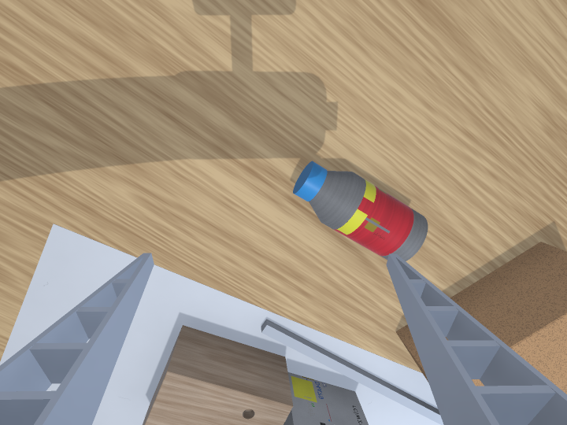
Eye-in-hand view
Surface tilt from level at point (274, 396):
90°
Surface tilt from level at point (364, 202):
20°
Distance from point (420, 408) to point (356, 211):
0.258 m
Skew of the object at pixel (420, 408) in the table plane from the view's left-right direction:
34°
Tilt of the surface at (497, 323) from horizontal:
90°
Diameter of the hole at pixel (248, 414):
0.010 m
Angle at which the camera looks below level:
74°
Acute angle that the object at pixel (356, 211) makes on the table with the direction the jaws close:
30°
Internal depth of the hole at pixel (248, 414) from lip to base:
0.007 m
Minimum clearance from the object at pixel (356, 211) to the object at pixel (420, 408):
0.113 m
